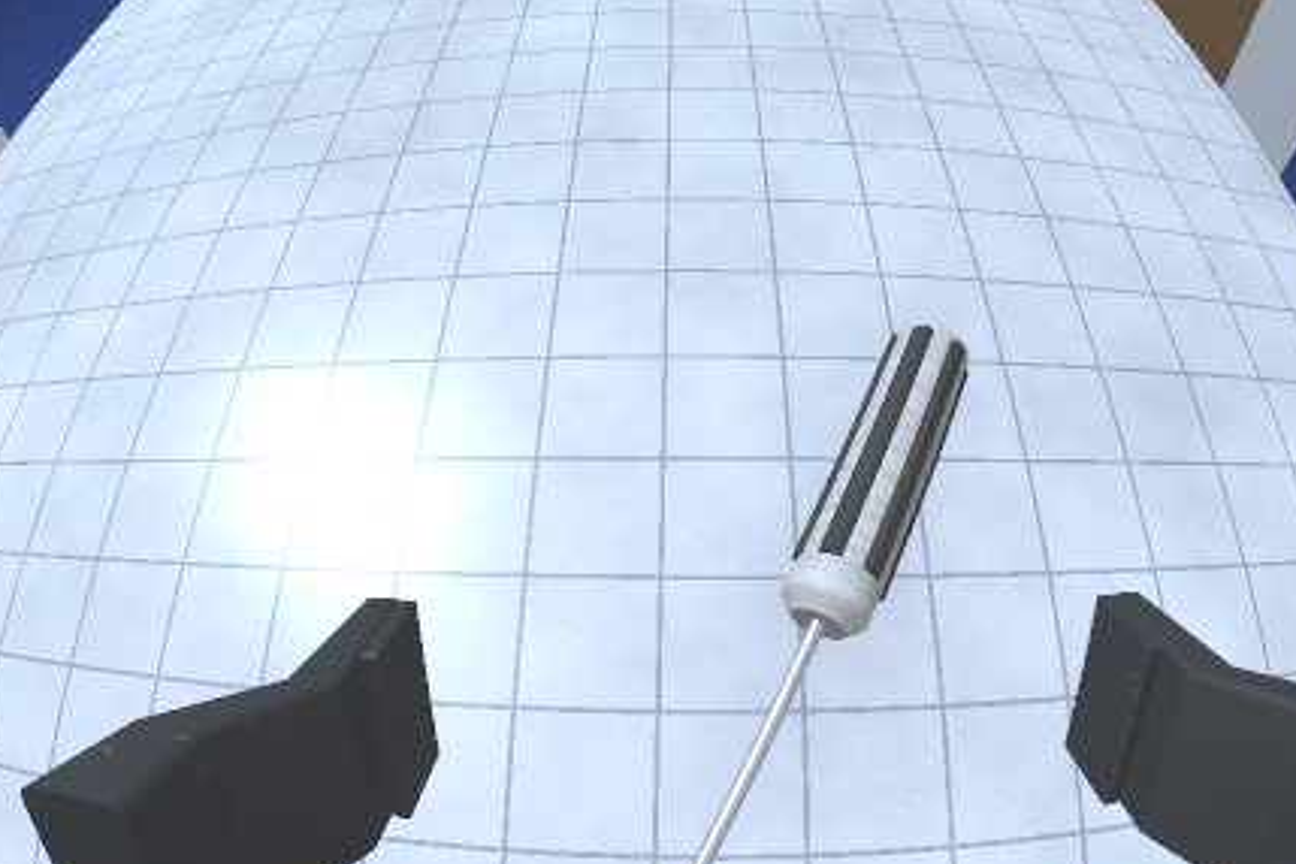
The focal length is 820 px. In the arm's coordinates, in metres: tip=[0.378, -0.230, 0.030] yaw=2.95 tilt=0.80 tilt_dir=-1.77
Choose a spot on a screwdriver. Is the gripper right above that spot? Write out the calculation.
Screwdriver: pixel (853, 539)
Going straight down, the gripper lands at: (741, 750)
Error right in the image ≈ 0.020 m
Error up in the image ≈ 0.034 m
Image right, in the arm's axes = (cos(yaw), sin(yaw)) = (cos(2.95), sin(2.95)) = (-0.982, 0.190)
Image up, in the arm's axes = (-sin(yaw), cos(yaw)) = (-0.190, -0.982)
Move = error right · image right + error up · image up = 0.020 · (-0.982, 0.190) + 0.034 · (-0.190, -0.982) = (-0.026, -0.030) m
Goal = tip + move = (0.378, -0.230) + (-0.026, -0.030) = (0.352, -0.260) m
Distance to move = √((-0.026)² + (-0.030)²) = 0.040 m
Lined up (within 0.02 m)? 0.040 ≥ 0.02, so no
